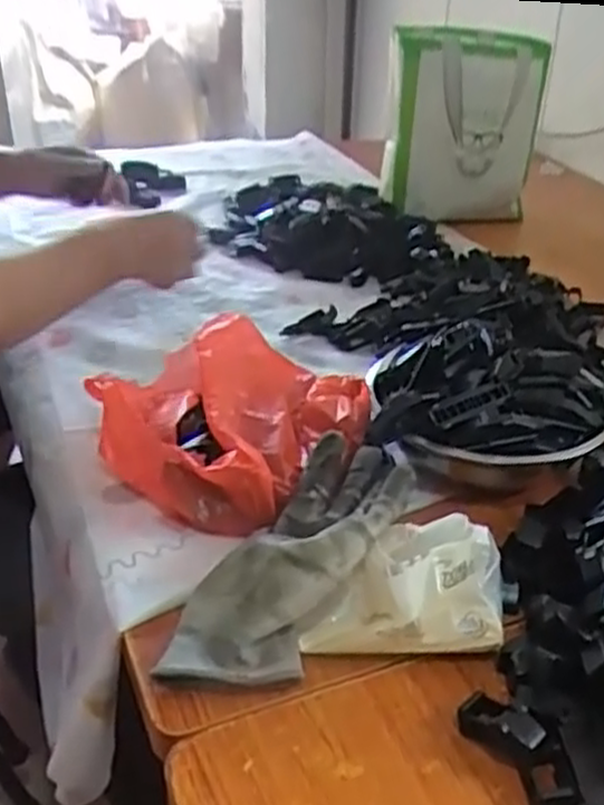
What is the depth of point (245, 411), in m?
0.64
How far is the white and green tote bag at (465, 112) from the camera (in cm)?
118.8
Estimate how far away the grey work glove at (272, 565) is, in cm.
56.3
